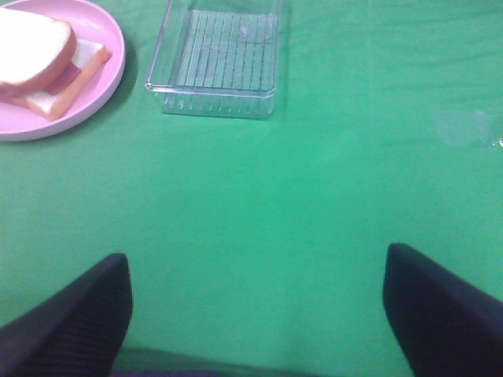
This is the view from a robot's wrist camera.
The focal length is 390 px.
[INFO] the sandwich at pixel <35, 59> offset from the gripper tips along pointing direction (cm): 32.2
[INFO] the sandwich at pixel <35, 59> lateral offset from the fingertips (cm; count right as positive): -21.2
